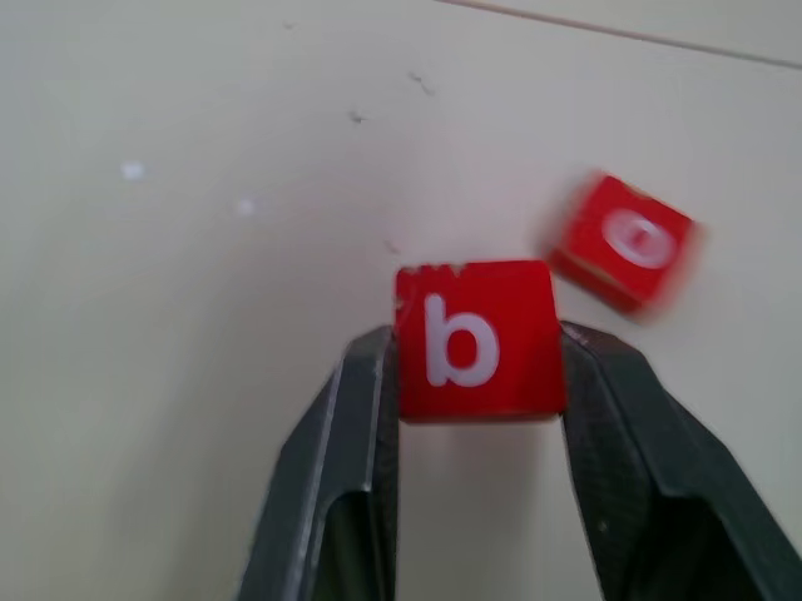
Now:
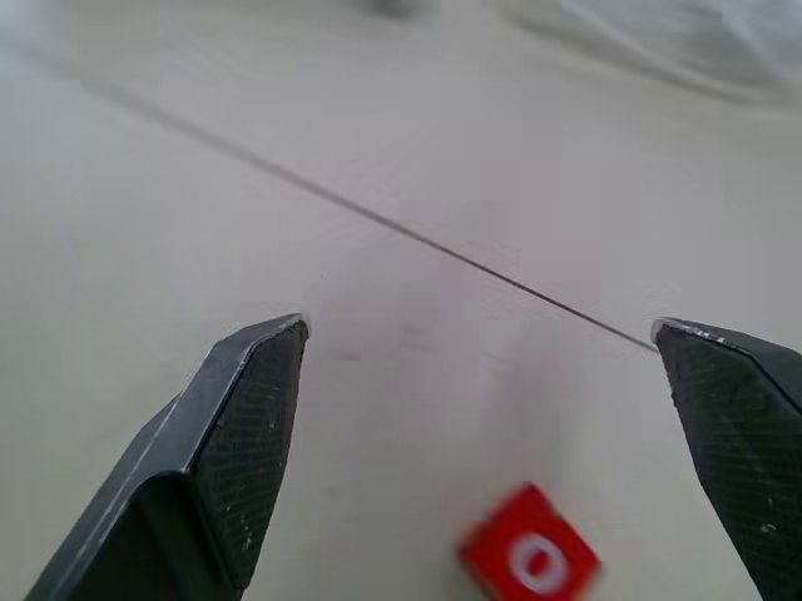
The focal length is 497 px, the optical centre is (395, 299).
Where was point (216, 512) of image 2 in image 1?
on the gripper
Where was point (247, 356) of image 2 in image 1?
on the gripper
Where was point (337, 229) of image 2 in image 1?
out of view
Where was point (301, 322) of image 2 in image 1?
on the gripper
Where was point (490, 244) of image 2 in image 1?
out of view
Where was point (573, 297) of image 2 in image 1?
out of view
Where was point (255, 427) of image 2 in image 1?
on the gripper
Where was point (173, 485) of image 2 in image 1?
on the gripper
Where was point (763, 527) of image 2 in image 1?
on the gripper
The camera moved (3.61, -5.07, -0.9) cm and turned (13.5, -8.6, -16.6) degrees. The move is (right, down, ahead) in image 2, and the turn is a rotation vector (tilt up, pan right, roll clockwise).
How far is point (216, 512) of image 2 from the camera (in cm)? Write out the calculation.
Same point in image 1: it moves with the camera, so can't triangulate
Estimated depth ≈ 6.0 cm
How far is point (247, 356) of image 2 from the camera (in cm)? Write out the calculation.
Same point in image 1: it moves with the camera, so can't triangulate
Estimated depth ≈ 7.2 cm
